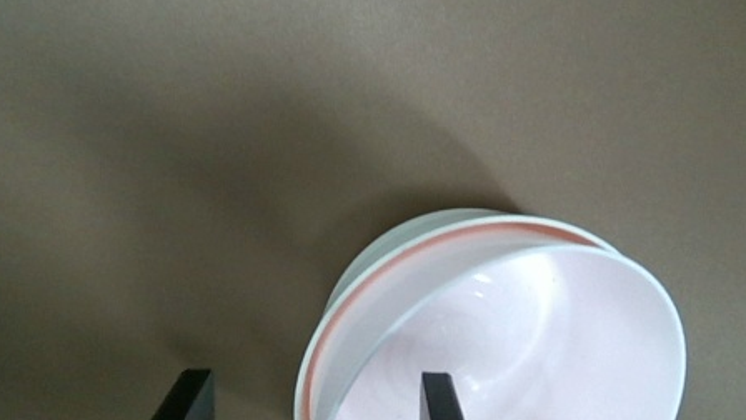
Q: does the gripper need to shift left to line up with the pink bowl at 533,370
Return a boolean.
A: false
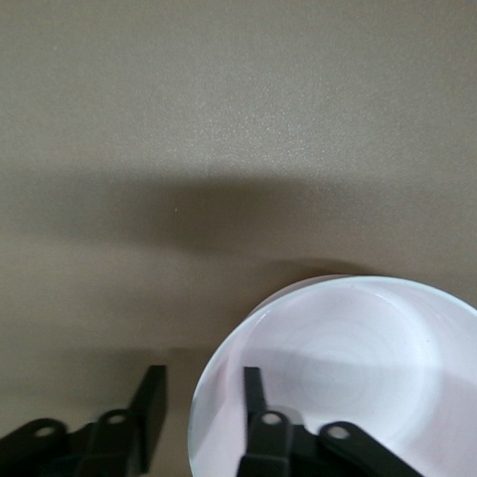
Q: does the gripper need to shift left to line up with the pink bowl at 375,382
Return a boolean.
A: false
